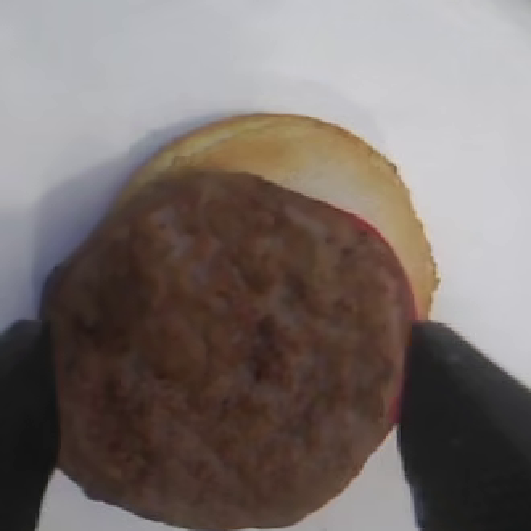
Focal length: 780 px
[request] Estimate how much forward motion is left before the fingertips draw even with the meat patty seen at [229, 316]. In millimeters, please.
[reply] 46
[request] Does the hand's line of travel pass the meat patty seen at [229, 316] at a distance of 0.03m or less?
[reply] yes
